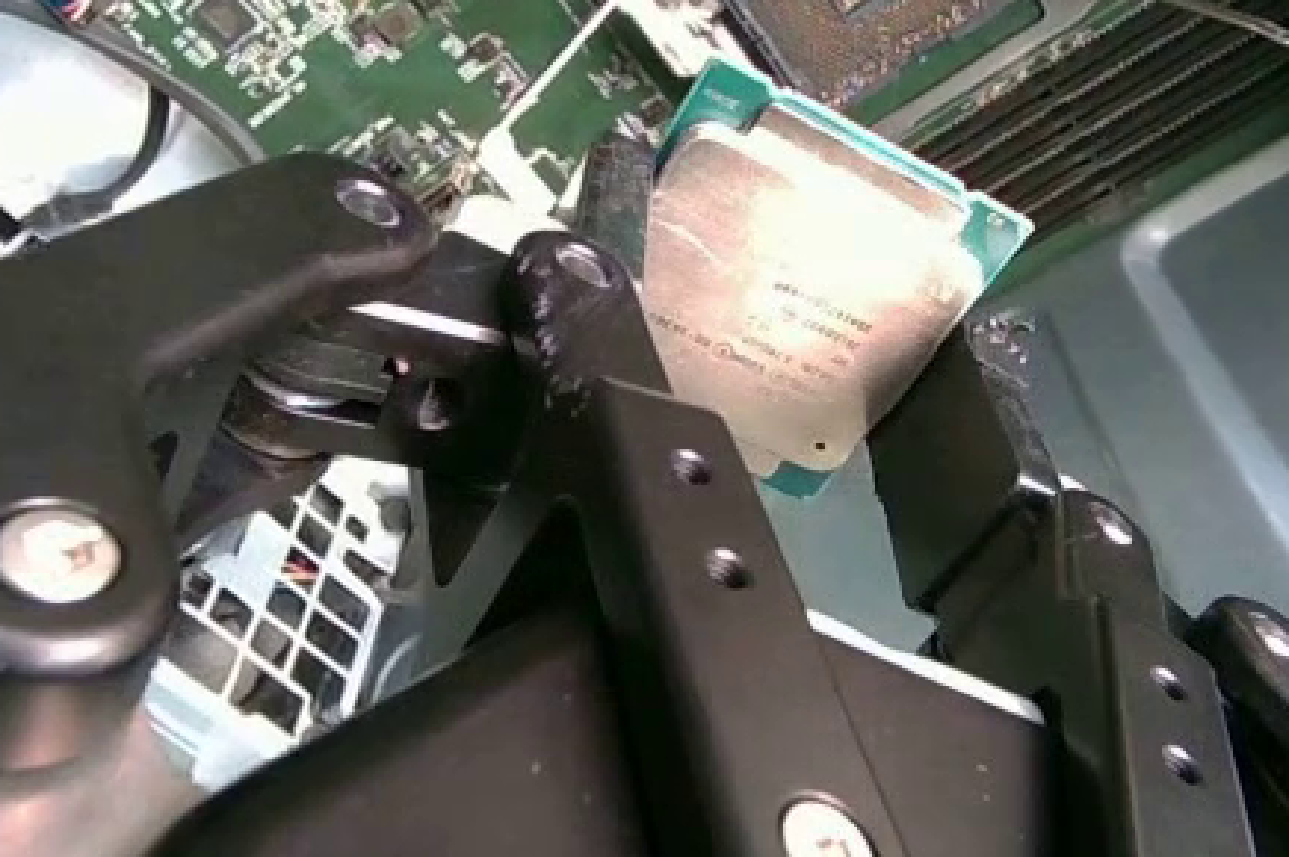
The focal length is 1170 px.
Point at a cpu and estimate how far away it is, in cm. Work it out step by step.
Position in the image: (802, 311)
Endpoints: (649, 199), (924, 367)
Size in pixels = sqrt((924 - 649)^2 + (367 - 199)^2) = 322 px
Real size: about 4.1 cm
Distance = focal length * real size / size in pixels = 1170 * 4.1 / 322 = 14.9 cm
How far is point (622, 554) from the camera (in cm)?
8.1
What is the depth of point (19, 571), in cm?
6.1
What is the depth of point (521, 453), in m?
0.10
